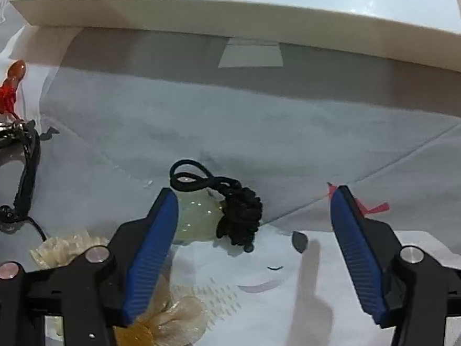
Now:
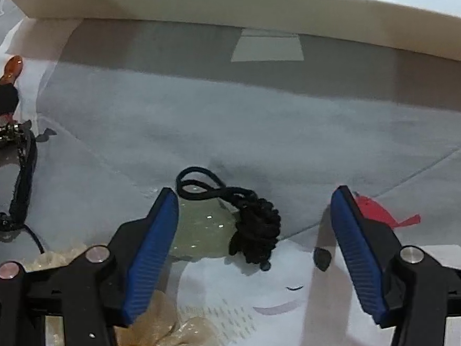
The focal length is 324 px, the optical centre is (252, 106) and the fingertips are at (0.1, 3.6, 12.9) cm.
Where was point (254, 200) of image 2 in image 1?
[238, 189]
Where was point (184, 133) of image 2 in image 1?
[178, 132]
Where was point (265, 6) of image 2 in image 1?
[249, 18]
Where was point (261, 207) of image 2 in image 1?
[244, 194]
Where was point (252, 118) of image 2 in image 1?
[237, 118]
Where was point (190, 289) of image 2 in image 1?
[181, 269]
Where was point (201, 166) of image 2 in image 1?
[192, 159]
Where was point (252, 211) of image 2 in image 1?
[236, 198]
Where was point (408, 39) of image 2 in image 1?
[381, 47]
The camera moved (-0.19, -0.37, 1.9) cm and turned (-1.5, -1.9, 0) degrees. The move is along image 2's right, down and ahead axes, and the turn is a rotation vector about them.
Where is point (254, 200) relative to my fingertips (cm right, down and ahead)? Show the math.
Match in image 1: (238, 189)
Lens distortion: small
Corrected for the turn = (238, 189) rotated by (1.5, 1.9, 0) degrees = (249, 180)
Disparity in y = 180 - 200 = -20 px
Pixels from centre = 180 - 106 = 74 px
Depth = (focal length × move down - pixels from centre × move ahead) / disparity = (324 × (-0.37) - 74 × 1.9) / (-20) = (-119.88 - 140.6) / (-20) = -260.48 / (-20) = 13.0 cm
Right of the camera = (x - centre x) × depth / focal length = (254 - 252) × 13.0 / 324 = 0.1 cm
Down from the camera = (y - centre y) × depth / focal length = (200 - 106) × 13.0 / 324 = 3.8 cm
Offset = (right, down, depth) - fingertips = (0.1, 3.8, 13.0) - (0.1, 3.6, 12.9) = (0.0, 0.2, 0.1) cm
If I closed now, would that point be between the fingertips? yes
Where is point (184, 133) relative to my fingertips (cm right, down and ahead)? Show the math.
Match in image 1: (178, 132)
Lens distortion: small
Corrected for the turn = (178, 132) rotated by (1.5, 1.9, 0) degrees = (189, 123)
Disparity in y = 123 - 133 = -10 px
Pixels from centre = 123 - 106 = 17 px
Depth = (focal length × move down - pixels from centre × move ahead) / disparity = (324 × (-0.37) - 17 × 1.9) / (-10) = (-119.88 - 32.3) / (-10) = -152.18 / (-10) = 15.2 cm
Right of the camera = (x - centre x) × depth / focal length = (184 - 252) × 15.2 / 324 = -3.2 cm
Down from the camera = (y - centre y) × depth / focal length = (133 - 106) × 15.2 / 324 = 1.3 cm
Offset = (right, down, depth) - fingertips = (-3.2, 1.3, 15.2) - (0.1, 3.6, 12.9) = (-3.3, -2.3, 2.3) cm
If I closed now, would that point be between the fingertips? no
